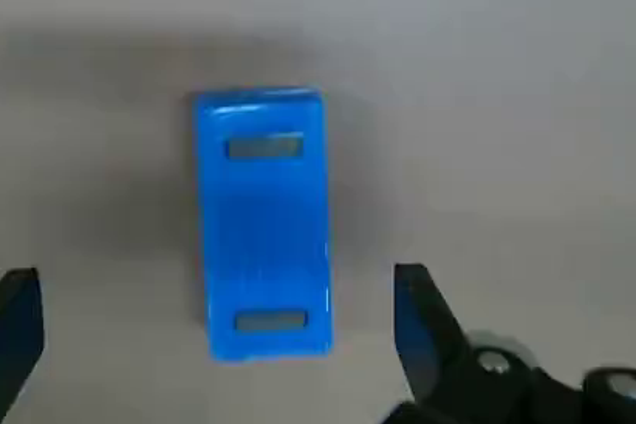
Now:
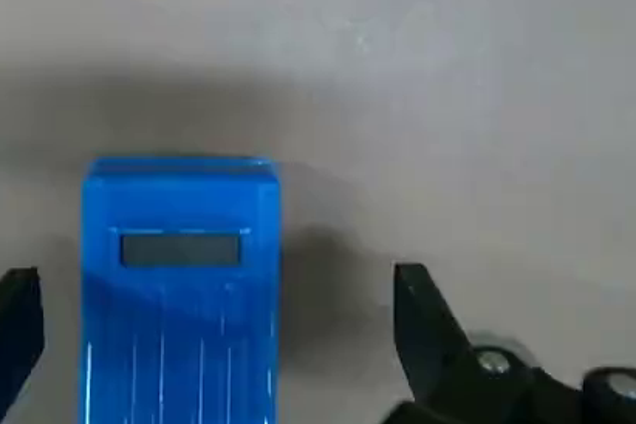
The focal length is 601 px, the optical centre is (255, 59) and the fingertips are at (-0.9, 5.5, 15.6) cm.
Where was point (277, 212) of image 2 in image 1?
[323, 129]
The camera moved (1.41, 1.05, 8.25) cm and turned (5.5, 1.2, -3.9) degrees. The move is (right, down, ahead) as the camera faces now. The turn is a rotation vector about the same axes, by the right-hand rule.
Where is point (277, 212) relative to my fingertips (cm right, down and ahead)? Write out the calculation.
Same point in image 1: (323, 129)
Lens distortion: small
Without the rotation = (323, 129) rotated by (-5.5, -1.2, 3.9) degrees = (304, 192)
Disparity in x = 304 - 277 = 27 px
Pixels from centre = 304 - 255 = 49 px
Depth = (focal length × move right - pixels from centre × move ahead) / disparity = (601 × 1.41 - 49 × 8.25) / 27 = (847.41 - 404.25) / 27 = 443.16 / 27 = 16.4 cm
Right of the camera = (x - centre x) × depth / focal length = (277 - 255) × 16.4 / 601 = 0.6 cm
Down from the camera = (y - centre y) × depth / focal length = (212 - 59) × 16.4 / 601 = 4.2 cm
From the fingertips = (right, down, depth) - fingertips = (0.6, 4.2, 16.4) - (-0.9, 5.5, 15.6) = (1.5, -1.3, 0.8) cm
If I closed now, would that point be between the fingertips? maybe
